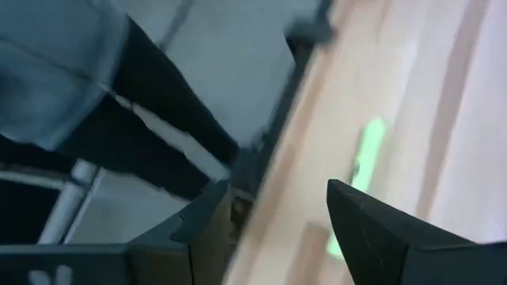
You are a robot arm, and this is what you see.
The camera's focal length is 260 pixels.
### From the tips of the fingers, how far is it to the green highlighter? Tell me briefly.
From the fingertips, the distance to the green highlighter comes to 16.0 cm.

